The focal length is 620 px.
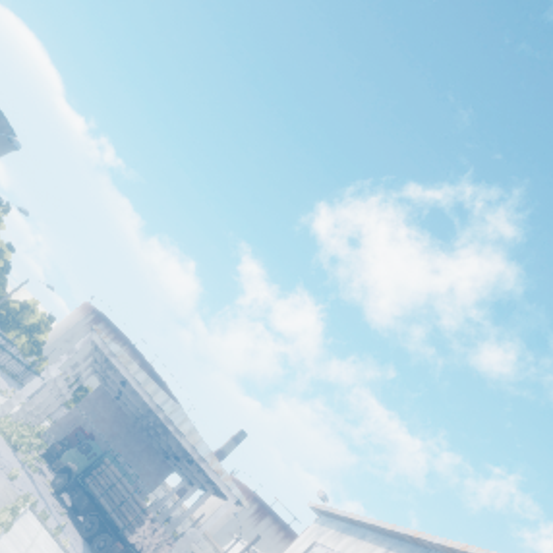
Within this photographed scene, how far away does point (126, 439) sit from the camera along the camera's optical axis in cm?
5492

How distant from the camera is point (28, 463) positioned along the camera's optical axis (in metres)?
33.3

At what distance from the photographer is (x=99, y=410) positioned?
180 ft

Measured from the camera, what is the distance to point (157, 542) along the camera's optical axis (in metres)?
31.0

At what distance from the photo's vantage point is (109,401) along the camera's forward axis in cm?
5536

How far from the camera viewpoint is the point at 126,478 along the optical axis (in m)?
35.7

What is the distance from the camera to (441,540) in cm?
1414

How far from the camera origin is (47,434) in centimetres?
5294

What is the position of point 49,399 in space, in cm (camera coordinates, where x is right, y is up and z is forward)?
(-1844, -997, 4667)

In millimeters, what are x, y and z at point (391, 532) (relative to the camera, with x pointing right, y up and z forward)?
(2776, -6649, 16343)

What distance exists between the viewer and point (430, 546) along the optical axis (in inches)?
580
